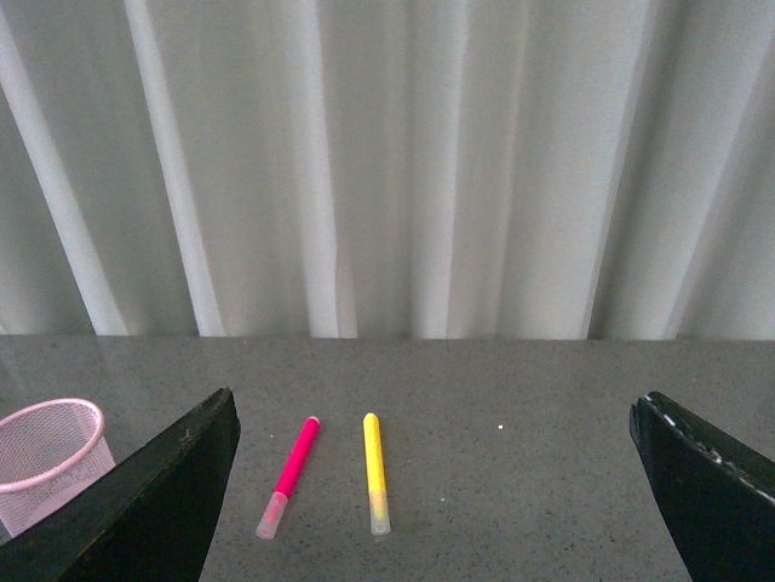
the pink pen offset from the jaw tips along pointing direction = 0.20 m.
finger alignment to the pink pen = 0.10 m to the left / 0.29 m down.
